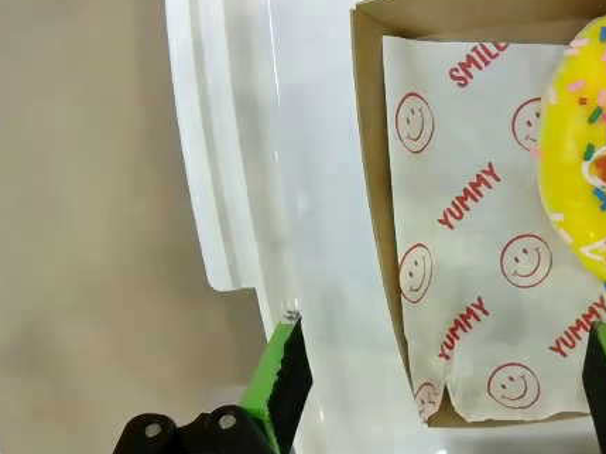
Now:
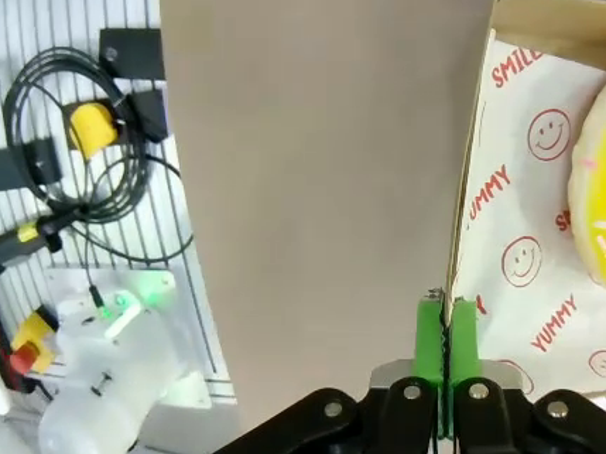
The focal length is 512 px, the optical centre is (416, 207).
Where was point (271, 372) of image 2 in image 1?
out of view
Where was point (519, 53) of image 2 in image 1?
moved
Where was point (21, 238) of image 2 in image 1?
out of view
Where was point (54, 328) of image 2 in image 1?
out of view
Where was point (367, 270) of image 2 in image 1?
[75, 329]
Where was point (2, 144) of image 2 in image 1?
out of view
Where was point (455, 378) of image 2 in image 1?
on the gripper
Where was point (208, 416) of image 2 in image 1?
out of view
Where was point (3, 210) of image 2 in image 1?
out of view
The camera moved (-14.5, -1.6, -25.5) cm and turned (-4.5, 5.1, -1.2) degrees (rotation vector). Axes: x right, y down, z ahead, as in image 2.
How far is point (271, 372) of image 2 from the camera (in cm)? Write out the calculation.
Match in image 1: out of view, so can't triangulate
Estimated depth ≈ 49.8 cm
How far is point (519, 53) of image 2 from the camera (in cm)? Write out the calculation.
Match in image 1: it moved, so can't triangulate
Estimated depth ≈ 14.1 cm
